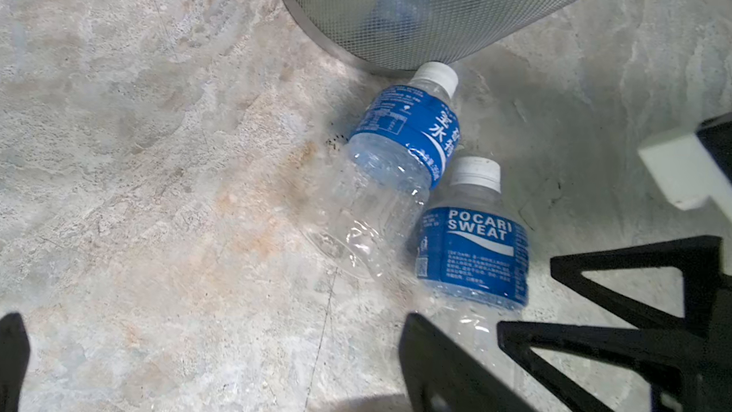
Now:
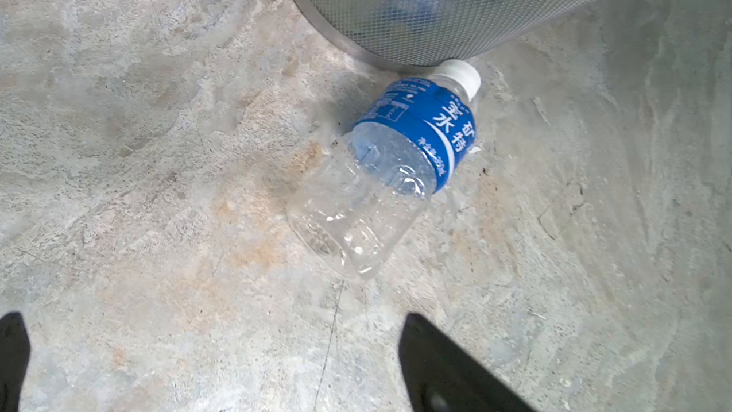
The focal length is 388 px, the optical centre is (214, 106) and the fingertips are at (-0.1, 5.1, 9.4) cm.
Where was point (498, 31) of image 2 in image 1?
[472, 38]
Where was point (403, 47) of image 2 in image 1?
[389, 53]
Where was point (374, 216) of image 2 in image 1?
[366, 209]
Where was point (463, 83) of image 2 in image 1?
[443, 83]
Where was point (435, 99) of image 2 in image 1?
[429, 110]
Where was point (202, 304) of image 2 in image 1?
[207, 288]
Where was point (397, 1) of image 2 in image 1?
[381, 11]
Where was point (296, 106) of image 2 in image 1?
[292, 108]
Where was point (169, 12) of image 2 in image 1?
[175, 23]
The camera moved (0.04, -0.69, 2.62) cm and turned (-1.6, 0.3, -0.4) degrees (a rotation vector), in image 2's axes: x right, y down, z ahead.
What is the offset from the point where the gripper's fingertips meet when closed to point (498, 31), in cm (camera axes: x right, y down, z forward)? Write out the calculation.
Same point in image 1: (472, 38)
Lens distortion: small
Without the rotation = (472, 38) rotated by (1.6, -0.3, 0.4) degrees = (471, 29)
Disparity in x = 471 − 498 = -27 px
Pixels from centre = 471 − 214 = 257 px
Depth = (focal length × move right − pixels from centre × move ahead) / disparity = (388 × 0.04 − 257 × 2.62) / (-27) = (15.52 − 673.34) / (-27) = -657.82 / (-27) = 24.4 cm
Right of the camera ≈ 18.0 cm
Down from the camera ≈ -4.4 cm
Offset = (right, down, depth) − fingertips = (18.0, -4.4, 24.4) − (-0.1, 5.1, 9.4) = (18.1, -9.5, 15.0) cm
If I closed now, would that point be between the fingertips? no
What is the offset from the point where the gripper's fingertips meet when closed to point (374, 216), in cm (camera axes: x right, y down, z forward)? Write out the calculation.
Same point in image 1: (366, 209)
Lens distortion: small
Without the rotation = (366, 209) rotated by (1.6, -0.3, 0.4) degrees = (362, 198)
Disparity in y = 198 − 216 = -18 px
Pixels from centre = 198 − 106 = 92 px
Depth = (focal length × move down − pixels from centre × move ahead) / disparity = (388 × (-0.69) − 92 × 2.62) / (-18) = (-267.72 − 241.04) / (-18) = -508.76 / (-18) = 28.3 cm
Right of the camera ≈ 11.8 cm
Down from the camera ≈ 7.5 cm
Offset = (right, down, depth) − fingertips = (11.8, 7.5, 28.3) − (-0.1, 5.1, 9.4) = (11.9, 2.4, 18.9) cm
If I closed now, would that point be between the fingertips? no
